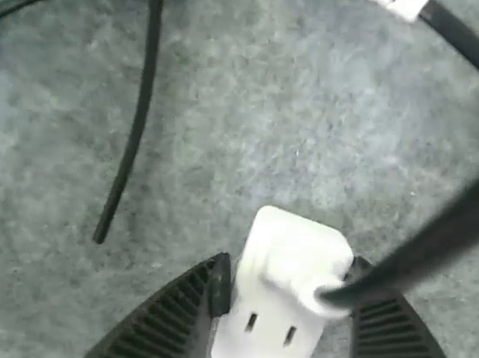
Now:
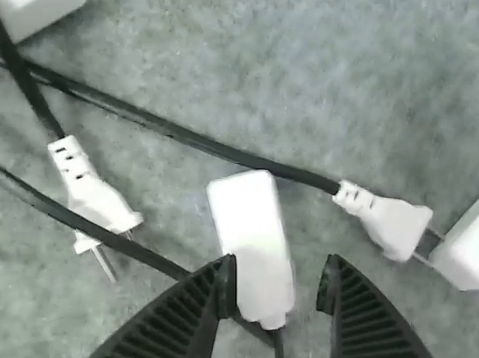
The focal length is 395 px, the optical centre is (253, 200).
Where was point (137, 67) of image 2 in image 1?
out of view
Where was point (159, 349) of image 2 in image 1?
on the gripper
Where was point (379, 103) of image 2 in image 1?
out of view
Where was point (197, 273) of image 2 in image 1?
on the gripper
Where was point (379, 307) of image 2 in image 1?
on the gripper
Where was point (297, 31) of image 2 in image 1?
out of view
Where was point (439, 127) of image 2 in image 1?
out of view
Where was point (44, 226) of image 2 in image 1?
[444, 115]
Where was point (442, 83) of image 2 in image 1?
out of view
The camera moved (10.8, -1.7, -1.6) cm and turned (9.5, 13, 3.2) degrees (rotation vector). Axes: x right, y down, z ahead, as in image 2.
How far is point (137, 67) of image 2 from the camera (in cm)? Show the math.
Same point in image 1: out of view, so can't triangulate
Depth by eye ≈ 15.4 cm
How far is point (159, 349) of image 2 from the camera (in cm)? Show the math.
Same point in image 1: it moves with the camera, so can't triangulate
Depth by eye ≈ 8.9 cm
